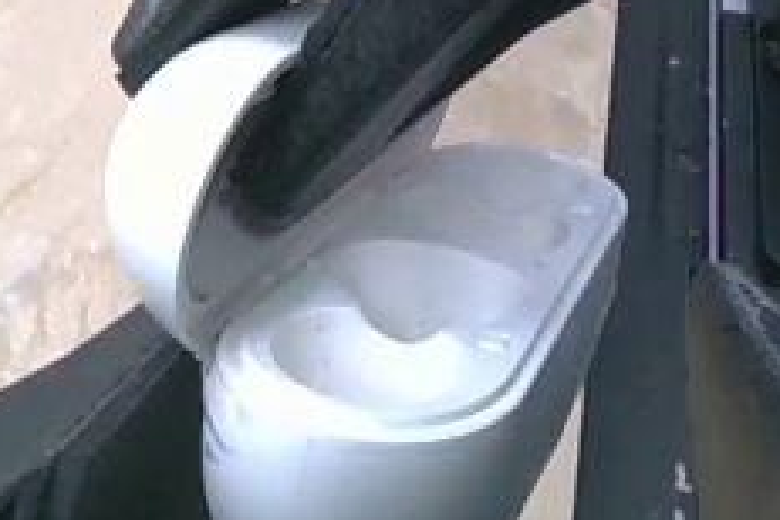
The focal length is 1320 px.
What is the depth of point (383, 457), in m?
0.093
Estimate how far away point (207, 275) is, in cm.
10.1
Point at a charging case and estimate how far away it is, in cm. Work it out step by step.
Location: (400, 342)
Opposite edges: (109, 204), (548, 455)
Span in pixels = sqrt((548 - 109)^2 + (455 - 204)^2) = 506 px
True span ≈ 4.0 cm
Distance = focal length * true span / span in pixels = 1320 * 4.0 / 506 = 10.4 cm
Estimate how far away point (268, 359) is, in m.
0.100
